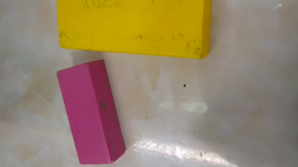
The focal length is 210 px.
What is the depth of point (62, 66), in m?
0.158
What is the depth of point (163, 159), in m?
0.133
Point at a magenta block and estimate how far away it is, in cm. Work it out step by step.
Pixel: (90, 111)
Edges: (68, 120), (115, 108)
Apparent size = √((115 - 68)² + (120 - 108)²) = 49 px
Physical size ≈ 3.2 cm
Distance from the camera = focal length × physical size / apparent size = 210 × 3.2 / 49 = 13.7 cm
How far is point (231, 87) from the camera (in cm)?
11.0
